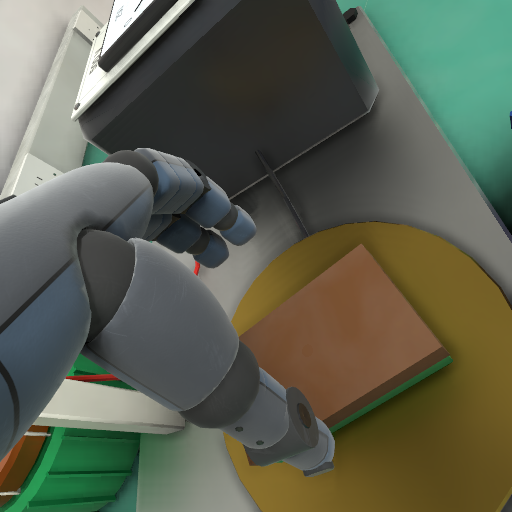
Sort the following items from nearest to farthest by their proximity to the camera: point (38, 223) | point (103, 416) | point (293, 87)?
1. point (38, 223)
2. point (103, 416)
3. point (293, 87)

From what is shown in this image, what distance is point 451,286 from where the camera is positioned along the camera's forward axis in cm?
17.3

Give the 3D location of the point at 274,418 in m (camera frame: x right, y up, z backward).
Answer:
(0.005, -0.043, -0.094)

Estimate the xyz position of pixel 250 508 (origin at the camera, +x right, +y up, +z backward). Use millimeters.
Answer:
(-3, -137, -196)

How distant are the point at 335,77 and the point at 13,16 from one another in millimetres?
839

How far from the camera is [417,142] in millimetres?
227

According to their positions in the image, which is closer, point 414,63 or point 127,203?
point 127,203

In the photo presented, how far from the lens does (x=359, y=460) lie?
0.545 feet

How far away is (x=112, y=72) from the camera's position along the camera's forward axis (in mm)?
219

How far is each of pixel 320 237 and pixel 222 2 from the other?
0.141 metres

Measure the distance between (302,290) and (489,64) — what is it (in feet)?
0.633

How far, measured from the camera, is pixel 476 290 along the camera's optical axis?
0.166 meters

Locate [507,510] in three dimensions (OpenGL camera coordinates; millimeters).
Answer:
(95, -96, -136)

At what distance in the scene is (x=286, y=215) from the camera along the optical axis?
0.270 meters

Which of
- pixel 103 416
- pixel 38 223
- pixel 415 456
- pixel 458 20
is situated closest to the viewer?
pixel 38 223

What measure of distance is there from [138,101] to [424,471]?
245mm

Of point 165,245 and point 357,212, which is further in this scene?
point 357,212

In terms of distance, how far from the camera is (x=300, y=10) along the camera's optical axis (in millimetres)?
192

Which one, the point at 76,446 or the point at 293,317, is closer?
the point at 293,317

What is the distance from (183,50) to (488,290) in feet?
0.657

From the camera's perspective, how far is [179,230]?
16.1 cm

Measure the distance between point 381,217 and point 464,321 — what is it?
8.0 centimetres

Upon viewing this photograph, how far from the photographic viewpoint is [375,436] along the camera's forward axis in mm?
166
